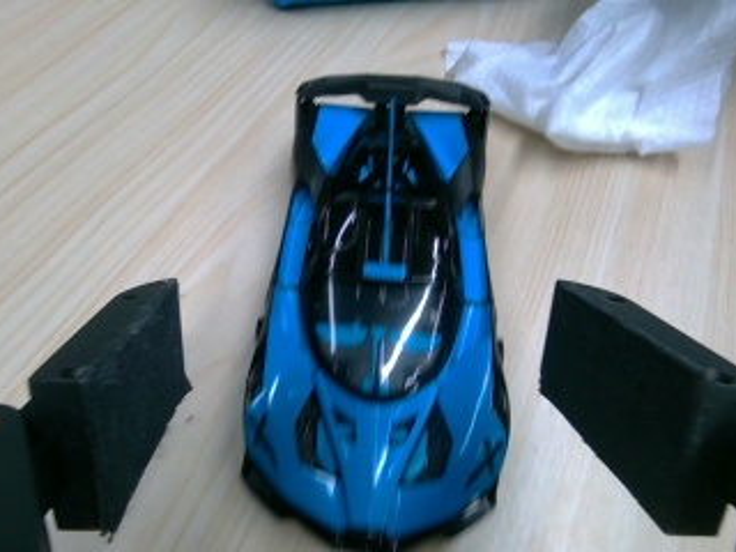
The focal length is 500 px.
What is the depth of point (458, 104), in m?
0.17
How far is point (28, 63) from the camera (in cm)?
24.4
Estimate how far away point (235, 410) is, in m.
0.15
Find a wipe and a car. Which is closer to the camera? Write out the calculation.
Wipe: at (619, 90), depth ≈ 19.1 cm
Car: at (376, 415), depth ≈ 12.3 cm
Comparison: 12.3 < 19.1
Closer: car
